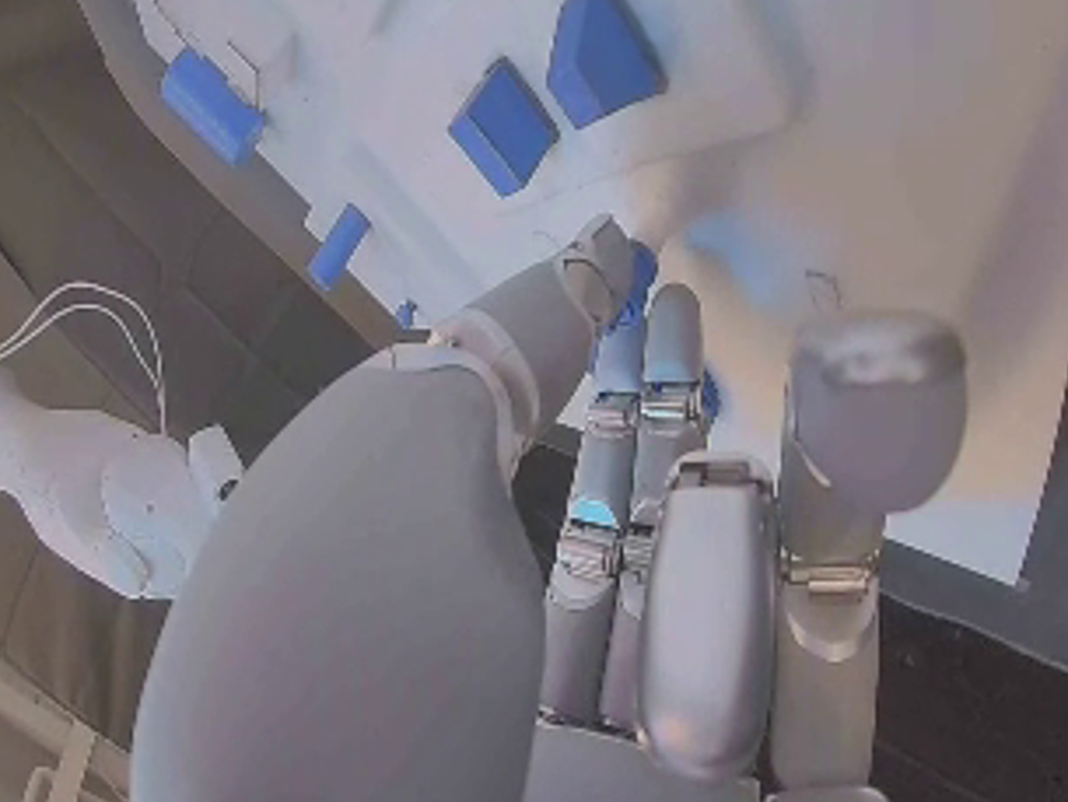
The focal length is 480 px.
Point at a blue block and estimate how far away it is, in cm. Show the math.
Position in the image: (604, 61)
Edge pixels: (567, 2), (619, 106)
Size in pixels = √((619 − 567)² + (106 − 2)²) = 116 px
Physical size ≈ 1.9 cm
Distance = focal length × physical size / size in pixels = 480 × 1.9 / 116 = 7.9 cm
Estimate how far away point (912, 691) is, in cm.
40.5
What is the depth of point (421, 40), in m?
0.117
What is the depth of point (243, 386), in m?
0.988
